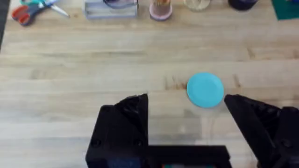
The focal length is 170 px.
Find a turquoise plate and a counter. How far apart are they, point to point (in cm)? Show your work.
Turquoise plate: at (205, 89), depth ~ 53.1 cm
Counter: at (70, 93), depth ~ 53.9 cm
Difference across the image ~ 42.5 cm
Depth difference = 53.9 - 53.1 = 0.8 cm
Total distance = sqrt(difference across the image**2 + depth difference**2) = sqrt(42.5**2 + 0.8**2) = 42.5 cm
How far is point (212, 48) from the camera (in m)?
0.569
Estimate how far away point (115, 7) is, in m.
0.570
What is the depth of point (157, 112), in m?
0.521
